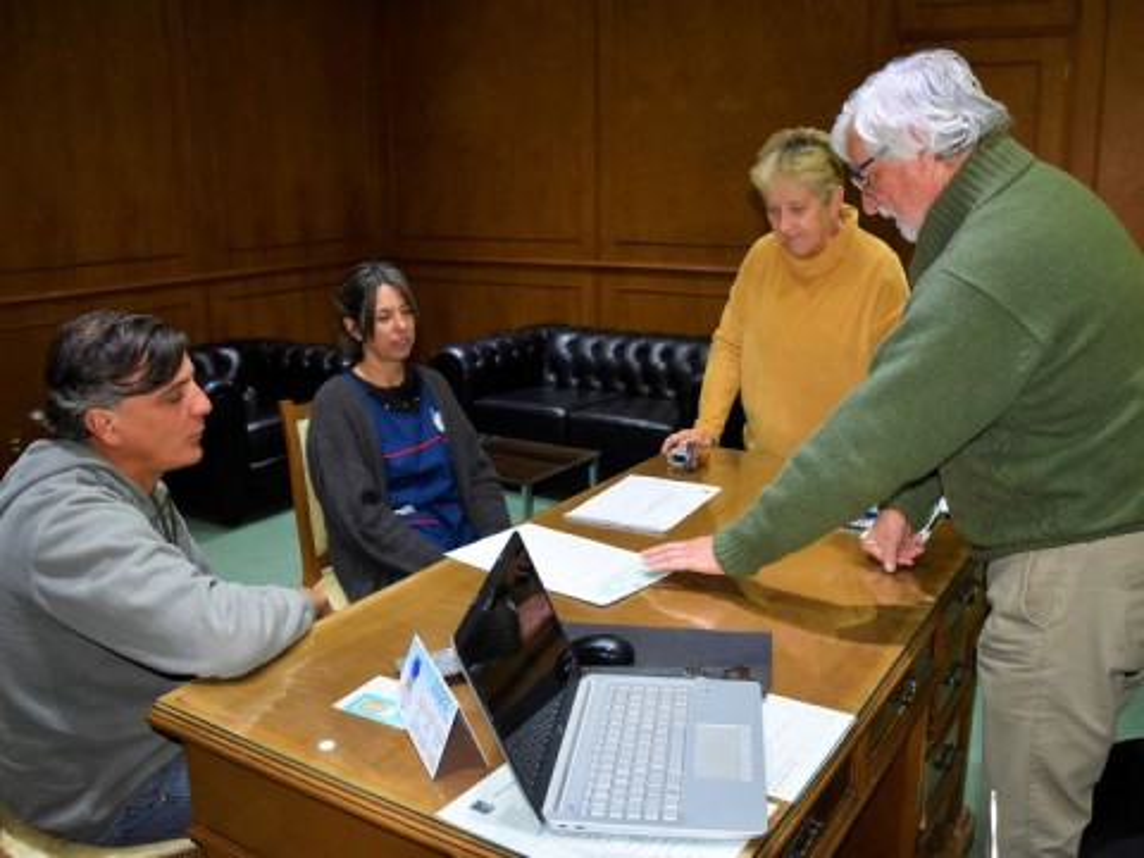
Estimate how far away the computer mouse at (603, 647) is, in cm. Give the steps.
Opposite edges: (572, 649), (634, 649)
Actual size ≈ 8.8 cm
Size in the image = 634 − 572 = 62 px
Focal length ≈ 1090 px
Depth = focal length × actual size ÷ size in the image = 1090 × 8.8 ÷ 62 = 154.7 cm
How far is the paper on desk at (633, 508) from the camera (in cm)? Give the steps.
Opposite edges: (565, 518), (720, 488)
Actual size ≈ 34.2 cm
Size in the image = √((720 − 565)² + (518 − 488)²) = 158 px
Depth = focal length × actual size ÷ size in the image = 1090 × 34.2 ÷ 158 = 235.9 cm
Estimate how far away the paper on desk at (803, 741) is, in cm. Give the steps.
Opposite edges: (788, 698), (788, 803)
Actual size ≈ 13.2 cm
Size in the image = 803 − 698 = 105 px
Depth = focal length × actual size ÷ size in the image = 1090 × 13.2 ÷ 105 = 137.0 cm
